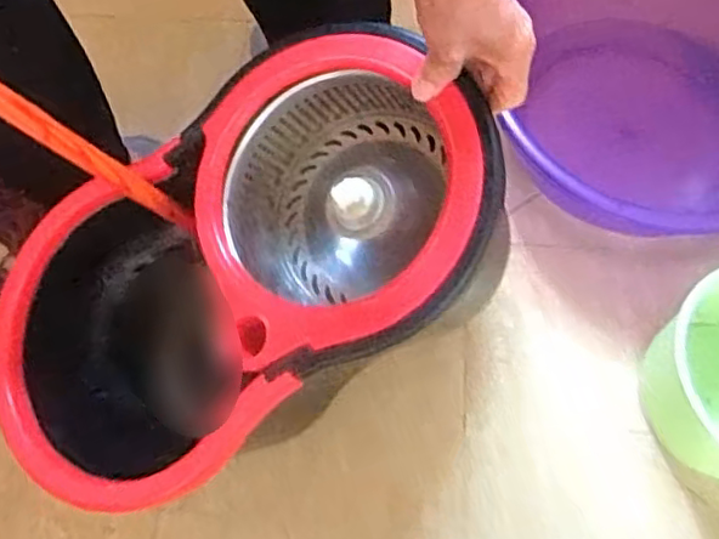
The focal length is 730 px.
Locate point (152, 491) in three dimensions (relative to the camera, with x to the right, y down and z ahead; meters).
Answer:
(-0.149, 0.155, 0.569)

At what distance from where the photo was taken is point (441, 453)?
2.529 ft

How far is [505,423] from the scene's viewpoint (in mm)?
773

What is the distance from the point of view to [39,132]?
48.1 centimetres

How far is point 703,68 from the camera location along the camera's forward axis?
0.913 metres

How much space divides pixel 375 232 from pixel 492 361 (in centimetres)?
27.1

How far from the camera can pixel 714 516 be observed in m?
0.729

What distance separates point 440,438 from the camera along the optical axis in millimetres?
776

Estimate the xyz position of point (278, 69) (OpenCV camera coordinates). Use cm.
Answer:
(-6.4, -16.2, 57.0)

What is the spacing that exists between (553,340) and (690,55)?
1.458 feet

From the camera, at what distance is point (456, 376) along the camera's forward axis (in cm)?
79.5

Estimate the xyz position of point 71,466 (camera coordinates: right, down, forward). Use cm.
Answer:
(-21.5, 14.2, 58.5)

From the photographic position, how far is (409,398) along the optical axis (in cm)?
79.4

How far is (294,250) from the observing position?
0.654 m

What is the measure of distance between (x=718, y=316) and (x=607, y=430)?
0.167 metres

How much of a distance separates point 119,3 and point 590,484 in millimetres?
823

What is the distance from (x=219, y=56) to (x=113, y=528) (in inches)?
21.93
